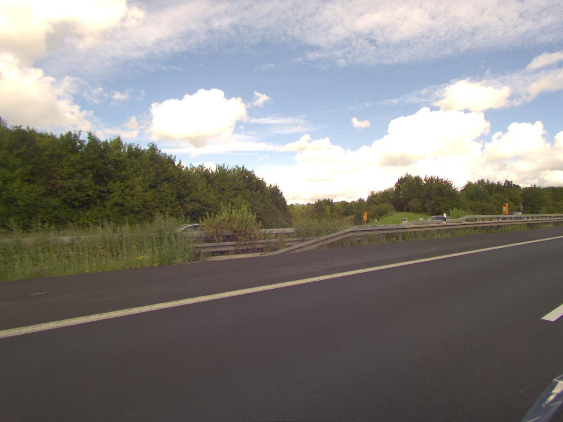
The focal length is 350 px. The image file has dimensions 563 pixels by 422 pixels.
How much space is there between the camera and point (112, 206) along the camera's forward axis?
4130cm

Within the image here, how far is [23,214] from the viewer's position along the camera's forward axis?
113 ft

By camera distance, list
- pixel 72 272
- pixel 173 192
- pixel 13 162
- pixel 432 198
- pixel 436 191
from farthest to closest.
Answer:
pixel 432 198
pixel 436 191
pixel 173 192
pixel 13 162
pixel 72 272

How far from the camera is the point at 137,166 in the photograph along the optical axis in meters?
45.0

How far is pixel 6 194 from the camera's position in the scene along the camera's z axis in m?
33.0

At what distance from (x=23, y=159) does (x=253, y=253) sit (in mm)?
41278

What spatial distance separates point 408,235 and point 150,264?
12596 millimetres

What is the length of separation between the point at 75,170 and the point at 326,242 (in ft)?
119

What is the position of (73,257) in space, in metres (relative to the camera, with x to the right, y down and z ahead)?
(-5.22, 1.12, 8.82)

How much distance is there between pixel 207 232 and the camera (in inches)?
498

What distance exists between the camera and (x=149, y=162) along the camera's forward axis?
1863 inches

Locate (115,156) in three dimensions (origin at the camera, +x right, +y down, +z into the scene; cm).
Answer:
(-1969, -621, 4157)

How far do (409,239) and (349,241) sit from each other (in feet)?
12.8

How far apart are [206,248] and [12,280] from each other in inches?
239

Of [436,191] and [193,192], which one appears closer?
[193,192]

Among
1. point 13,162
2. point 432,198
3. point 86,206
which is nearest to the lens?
point 13,162

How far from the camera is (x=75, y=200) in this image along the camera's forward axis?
3815cm

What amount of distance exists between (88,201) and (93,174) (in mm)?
3400

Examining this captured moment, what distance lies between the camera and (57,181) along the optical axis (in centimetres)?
3732

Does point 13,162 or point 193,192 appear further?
point 193,192

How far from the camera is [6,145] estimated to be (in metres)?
34.4

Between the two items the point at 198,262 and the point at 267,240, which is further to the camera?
the point at 267,240

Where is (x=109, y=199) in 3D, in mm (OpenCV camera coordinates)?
(-20301, -1292, 41455)
